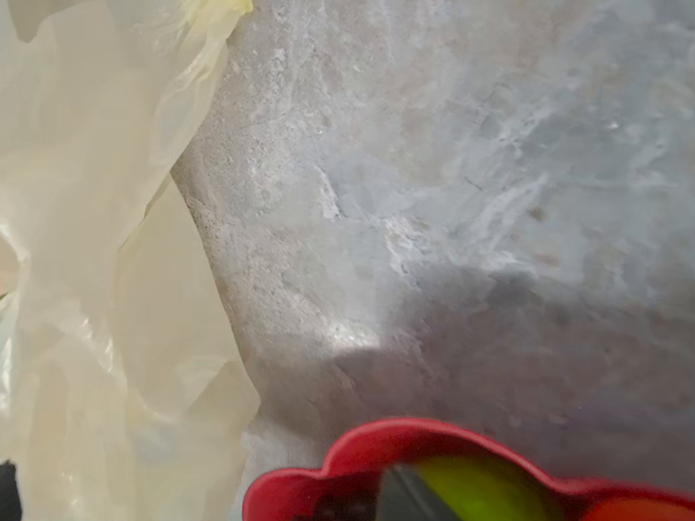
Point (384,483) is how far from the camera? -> Around 10.4 cm
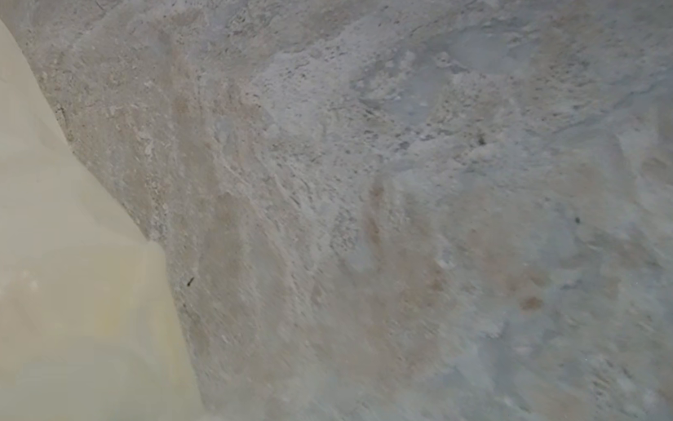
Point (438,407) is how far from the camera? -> Around 22.0 cm
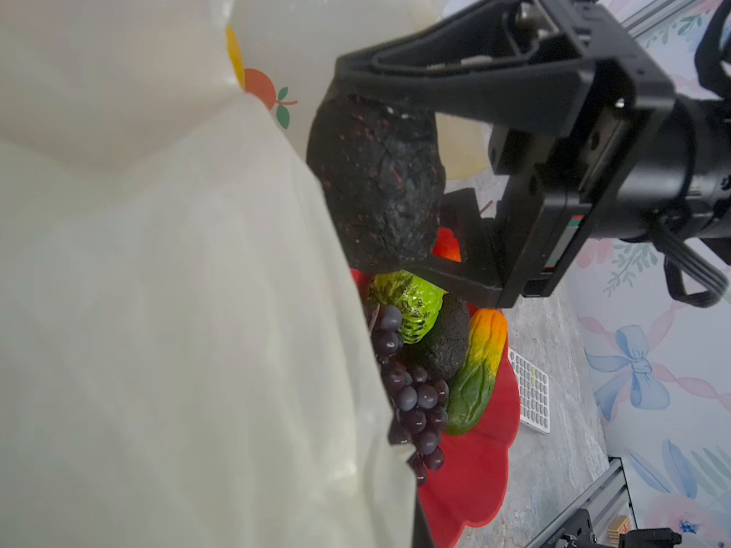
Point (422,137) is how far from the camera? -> Around 13.3 cm
